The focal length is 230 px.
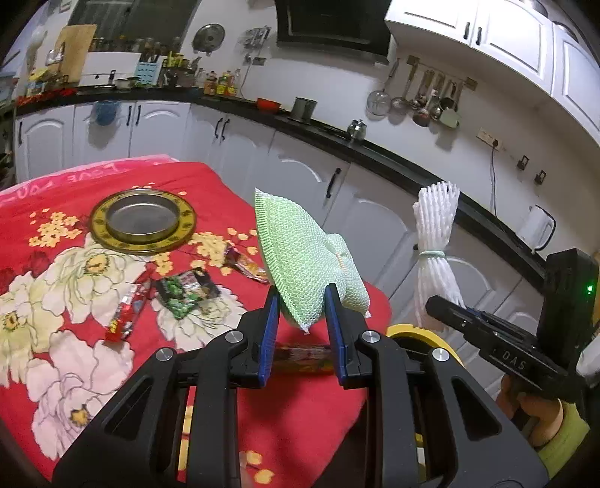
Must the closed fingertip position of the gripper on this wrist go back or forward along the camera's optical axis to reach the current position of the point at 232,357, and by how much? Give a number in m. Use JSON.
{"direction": "back", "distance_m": 0.062}

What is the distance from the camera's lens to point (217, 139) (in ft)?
3.901

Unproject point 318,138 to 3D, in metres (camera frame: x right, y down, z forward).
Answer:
(0.075, -0.393, 0.843)

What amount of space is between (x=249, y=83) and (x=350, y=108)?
36.81 inches

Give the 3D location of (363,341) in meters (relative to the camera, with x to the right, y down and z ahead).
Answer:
(0.022, 0.036, 0.073)

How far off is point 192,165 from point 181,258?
1.126 feet

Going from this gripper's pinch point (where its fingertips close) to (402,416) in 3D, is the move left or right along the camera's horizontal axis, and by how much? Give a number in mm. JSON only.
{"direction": "right", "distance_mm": 26}

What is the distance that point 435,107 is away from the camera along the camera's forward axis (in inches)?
36.94

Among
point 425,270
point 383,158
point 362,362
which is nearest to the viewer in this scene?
point 362,362

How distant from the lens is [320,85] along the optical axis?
4.268 ft

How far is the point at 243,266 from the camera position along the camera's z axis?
0.323 m

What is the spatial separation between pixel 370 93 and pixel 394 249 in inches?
38.61

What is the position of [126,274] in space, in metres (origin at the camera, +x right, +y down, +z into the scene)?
(-0.215, 0.044, 0.224)

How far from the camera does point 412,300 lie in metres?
0.792

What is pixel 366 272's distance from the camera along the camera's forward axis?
2.901ft

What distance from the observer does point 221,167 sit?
4.009 ft

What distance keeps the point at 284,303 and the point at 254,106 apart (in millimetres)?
1260

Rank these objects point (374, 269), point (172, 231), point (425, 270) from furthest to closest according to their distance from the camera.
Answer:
point (374, 269) → point (172, 231) → point (425, 270)

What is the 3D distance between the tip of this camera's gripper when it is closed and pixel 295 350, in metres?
0.120

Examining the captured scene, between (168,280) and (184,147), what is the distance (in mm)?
1494

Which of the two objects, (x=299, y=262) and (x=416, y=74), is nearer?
(x=299, y=262)

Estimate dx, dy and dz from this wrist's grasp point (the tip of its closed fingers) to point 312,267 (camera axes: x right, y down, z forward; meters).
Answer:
(0.008, -0.019, 0.001)

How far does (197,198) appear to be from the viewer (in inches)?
17.17

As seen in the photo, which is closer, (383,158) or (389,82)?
(383,158)

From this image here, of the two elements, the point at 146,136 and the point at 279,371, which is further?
the point at 146,136

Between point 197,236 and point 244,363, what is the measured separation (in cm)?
31.6

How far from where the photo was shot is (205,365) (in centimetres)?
6.0
